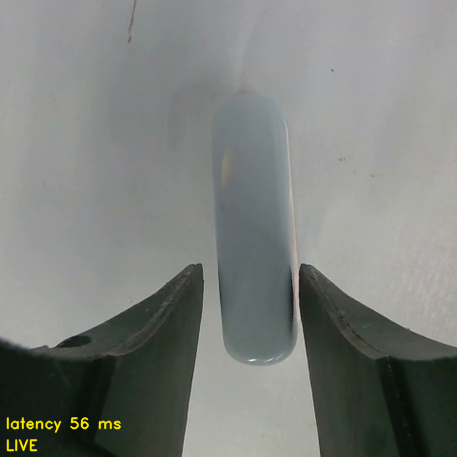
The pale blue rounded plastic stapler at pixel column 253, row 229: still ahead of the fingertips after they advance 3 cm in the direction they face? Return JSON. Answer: {"answer": false}
